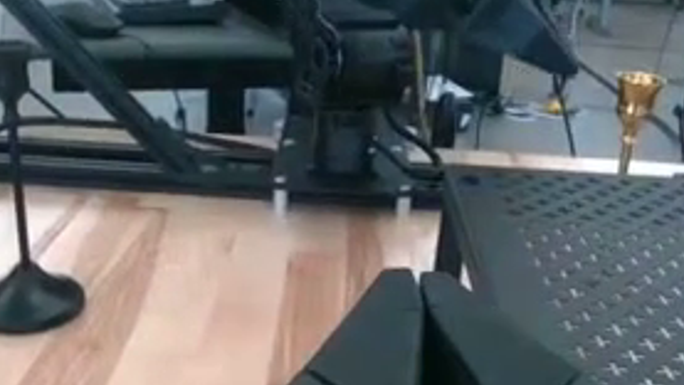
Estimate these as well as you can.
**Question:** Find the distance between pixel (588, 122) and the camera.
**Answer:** around 353 centimetres

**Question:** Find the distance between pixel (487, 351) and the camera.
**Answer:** around 8 centimetres

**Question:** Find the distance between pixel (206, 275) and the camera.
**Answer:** around 56 centimetres

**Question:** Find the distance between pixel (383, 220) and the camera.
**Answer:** around 66 centimetres

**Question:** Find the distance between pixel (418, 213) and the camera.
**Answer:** around 68 centimetres

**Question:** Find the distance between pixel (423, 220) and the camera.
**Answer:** around 67 centimetres

